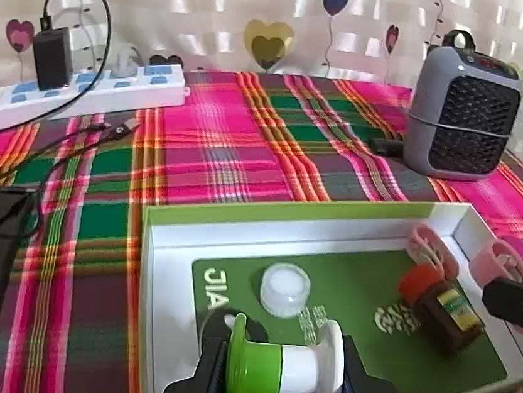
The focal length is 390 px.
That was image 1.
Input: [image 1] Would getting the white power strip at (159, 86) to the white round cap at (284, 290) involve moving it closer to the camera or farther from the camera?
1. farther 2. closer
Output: 2. closer
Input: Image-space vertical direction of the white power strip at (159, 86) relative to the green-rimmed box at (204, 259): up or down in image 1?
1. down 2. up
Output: 2. up
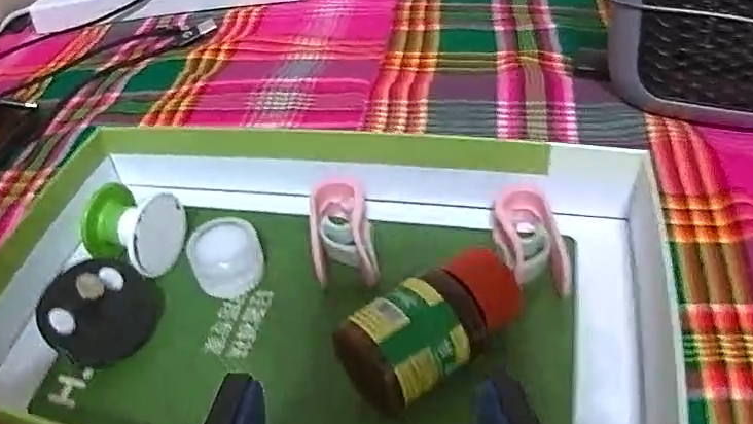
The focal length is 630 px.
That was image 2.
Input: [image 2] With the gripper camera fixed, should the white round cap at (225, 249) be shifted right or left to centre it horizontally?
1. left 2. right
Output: 2. right
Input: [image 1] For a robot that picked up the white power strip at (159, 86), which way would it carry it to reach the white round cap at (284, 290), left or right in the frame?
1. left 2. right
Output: 2. right
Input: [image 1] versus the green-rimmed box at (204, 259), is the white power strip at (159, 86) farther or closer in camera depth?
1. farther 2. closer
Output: 1. farther
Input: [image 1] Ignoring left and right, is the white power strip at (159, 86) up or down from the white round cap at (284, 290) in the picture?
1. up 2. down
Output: 1. up
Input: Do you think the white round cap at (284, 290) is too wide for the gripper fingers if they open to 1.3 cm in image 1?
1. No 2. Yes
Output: 2. Yes
